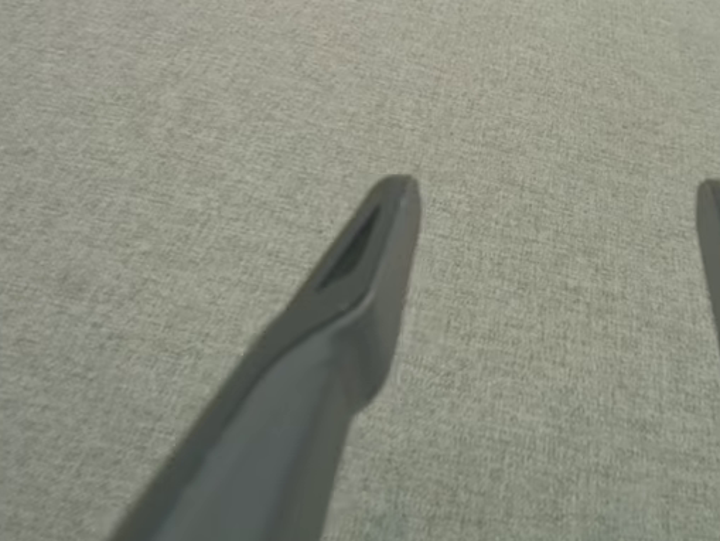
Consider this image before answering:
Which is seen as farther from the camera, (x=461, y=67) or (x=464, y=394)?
(x=461, y=67)

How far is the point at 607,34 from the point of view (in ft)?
0.96

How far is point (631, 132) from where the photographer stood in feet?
0.81

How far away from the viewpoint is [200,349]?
0.19 metres

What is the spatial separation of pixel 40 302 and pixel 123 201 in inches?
1.41

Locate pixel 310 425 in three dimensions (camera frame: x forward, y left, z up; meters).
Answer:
(0.076, 0.004, -0.015)

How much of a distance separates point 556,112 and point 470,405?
125 mm

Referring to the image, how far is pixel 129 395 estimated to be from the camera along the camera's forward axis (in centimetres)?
18.6

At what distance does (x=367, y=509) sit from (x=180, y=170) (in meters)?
0.12

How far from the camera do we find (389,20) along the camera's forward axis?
285 mm

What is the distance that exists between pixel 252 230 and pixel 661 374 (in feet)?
0.41

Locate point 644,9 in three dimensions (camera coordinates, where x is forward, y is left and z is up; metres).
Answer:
(0.316, -0.141, 0.132)

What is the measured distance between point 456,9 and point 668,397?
194 mm

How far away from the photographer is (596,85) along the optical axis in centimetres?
26.5

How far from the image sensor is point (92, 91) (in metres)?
0.25

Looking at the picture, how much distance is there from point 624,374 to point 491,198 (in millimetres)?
71

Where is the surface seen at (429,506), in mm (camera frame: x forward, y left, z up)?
(170, -17, -54)

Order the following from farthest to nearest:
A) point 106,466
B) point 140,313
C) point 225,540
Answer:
point 140,313 → point 106,466 → point 225,540

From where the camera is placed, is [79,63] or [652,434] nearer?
[652,434]

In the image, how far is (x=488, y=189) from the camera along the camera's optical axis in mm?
226

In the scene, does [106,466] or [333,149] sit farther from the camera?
[333,149]

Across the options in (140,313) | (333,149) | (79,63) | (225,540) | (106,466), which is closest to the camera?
(225,540)

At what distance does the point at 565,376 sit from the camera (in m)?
0.19
